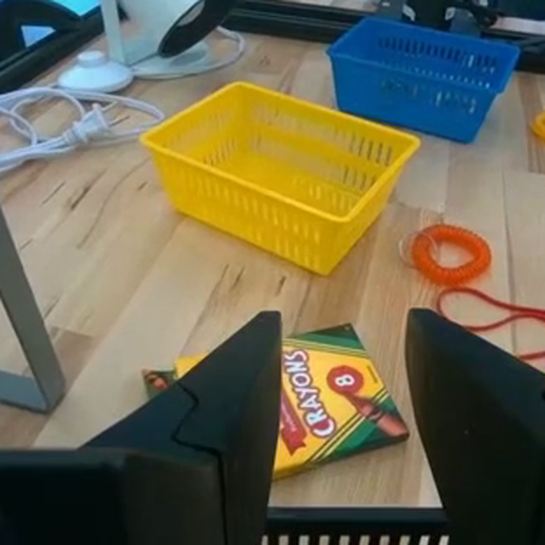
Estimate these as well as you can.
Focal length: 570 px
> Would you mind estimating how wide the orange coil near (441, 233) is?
2.0 in.
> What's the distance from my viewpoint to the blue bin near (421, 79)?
18.4 in.
